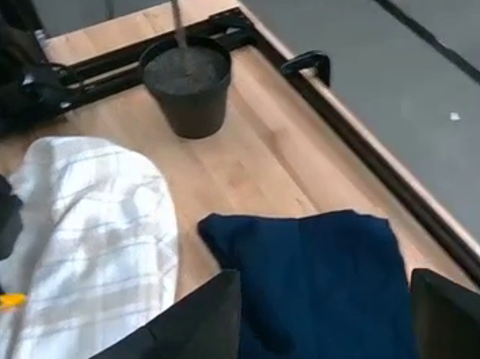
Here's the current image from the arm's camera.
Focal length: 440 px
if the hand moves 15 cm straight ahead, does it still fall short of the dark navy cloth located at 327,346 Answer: Yes
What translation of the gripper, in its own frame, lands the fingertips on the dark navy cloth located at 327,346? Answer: Right by 2.9 cm, down by 22.7 cm, forward by 27.2 cm
